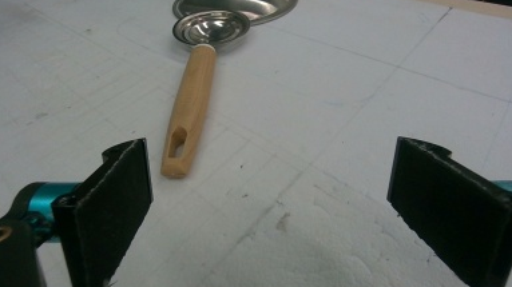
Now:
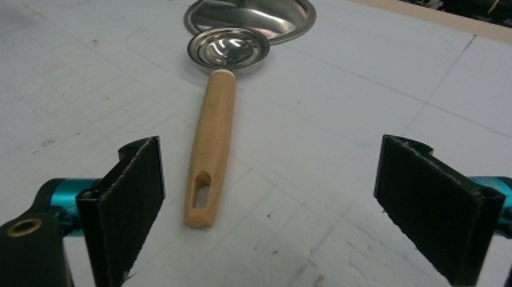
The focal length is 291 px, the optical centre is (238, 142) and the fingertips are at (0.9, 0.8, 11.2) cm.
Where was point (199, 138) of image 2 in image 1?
[178, 101]
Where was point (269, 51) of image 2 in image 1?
[249, 28]
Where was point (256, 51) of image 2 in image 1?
[237, 30]
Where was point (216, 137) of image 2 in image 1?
[193, 99]
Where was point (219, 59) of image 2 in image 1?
[202, 38]
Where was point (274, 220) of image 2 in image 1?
[246, 170]
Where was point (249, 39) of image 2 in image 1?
[232, 20]
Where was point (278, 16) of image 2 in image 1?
out of view
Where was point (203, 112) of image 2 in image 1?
[184, 81]
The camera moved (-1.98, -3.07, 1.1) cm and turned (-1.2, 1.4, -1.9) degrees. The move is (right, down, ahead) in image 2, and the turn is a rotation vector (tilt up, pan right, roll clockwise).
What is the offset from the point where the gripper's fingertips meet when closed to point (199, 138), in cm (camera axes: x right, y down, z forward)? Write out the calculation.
Same point in image 1: (178, 101)
Lens distortion: small
Without the rotation = (178, 101) rotated by (1.2, -1.4, 1.9) degrees = (172, 92)
Shift in y = 92 - 138 = -46 px
Pixels from centre = 92 - 142 = -50 px
Depth = (focal length * move down - pixels from centre * move ahead) / shift = (291 * (-3.07) - (-50) * 1.1) / (-46) = (-893.37 - (-55)) / (-46) = -838.37 / (-46) = 18.2 cm
Right of the camera = (x - centre x) * depth / focal length = (199 - 238) * 18.2 / 291 = -2.4 cm
Down from the camera = (y - centre y) * depth / focal length = (138 - 142) * 18.2 / 291 = -0.3 cm
From the fingertips = (right, down, depth) - fingertips = (-2.4, -0.3, 18.2) - (0.9, 0.8, 11.2) = (-3.3, -1.1, 7.0) cm
Is that point where the fingertips would close? no
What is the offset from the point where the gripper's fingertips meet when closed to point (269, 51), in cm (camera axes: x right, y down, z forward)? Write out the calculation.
Same point in image 1: (249, 28)
Lens distortion: small
Without the rotation = (249, 28) rotated by (1.2, -1.4, 1.9) degrees = (246, 21)
Shift in y = 21 - 51 = -30 px
Pixels from centre = 21 - 142 = -121 px
Depth = (focal length * move down - pixels from centre * move ahead) / shift = (291 * (-3.07) - (-121) * 1.1) / (-30) = (-893.37 - (-133.1)) / (-30) = -760.27 / (-30) = 25.3 cm
Right of the camera = (x - centre x) * depth / focal length = (269 - 238) * 25.3 / 291 = 2.7 cm
Down from the camera = (y - centre y) * depth / focal length = (51 - 142) * 25.3 / 291 = -7.9 cm
From the fingertips = (right, down, depth) - fingertips = (2.7, -7.9, 25.3) - (0.9, 0.8, 11.2) = (1.8, -8.7, 14.1) cm
Is that point where the fingertips would close? no
